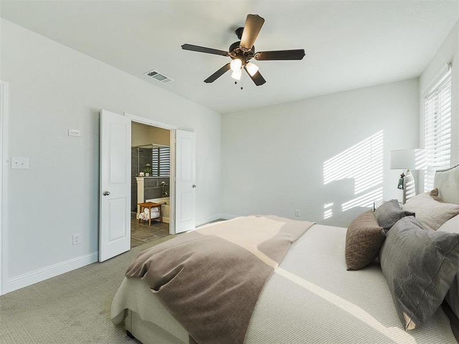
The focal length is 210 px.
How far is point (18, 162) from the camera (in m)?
2.25
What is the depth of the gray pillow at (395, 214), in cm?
150.3
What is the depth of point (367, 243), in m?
1.31
